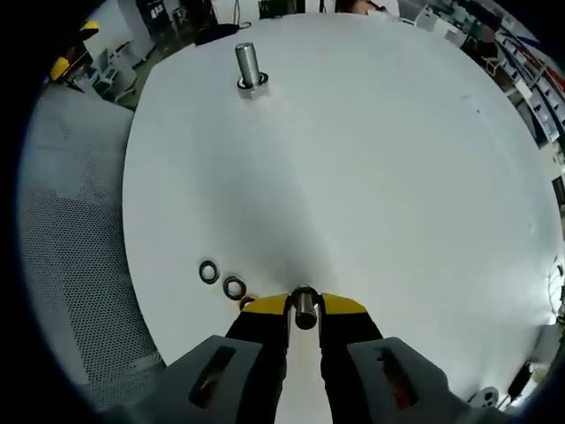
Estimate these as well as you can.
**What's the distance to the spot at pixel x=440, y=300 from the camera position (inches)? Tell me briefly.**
The spot at pixel x=440, y=300 sits 4.7 in from the camera.

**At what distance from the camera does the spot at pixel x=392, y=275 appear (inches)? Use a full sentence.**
In camera coordinates, the spot at pixel x=392, y=275 has a depth of 5.0 in.

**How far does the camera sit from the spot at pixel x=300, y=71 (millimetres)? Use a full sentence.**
The range from the camera to the spot at pixel x=300, y=71 is 193 mm.

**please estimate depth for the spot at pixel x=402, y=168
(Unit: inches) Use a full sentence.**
The distance from the camera to the spot at pixel x=402, y=168 is 6.0 in.

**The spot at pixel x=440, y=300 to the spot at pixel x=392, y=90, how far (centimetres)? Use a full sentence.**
The straight-line distance between the spot at pixel x=440, y=300 and the spot at pixel x=392, y=90 is 24.9 cm.

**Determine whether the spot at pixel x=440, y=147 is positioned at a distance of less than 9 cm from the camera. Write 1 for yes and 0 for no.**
0

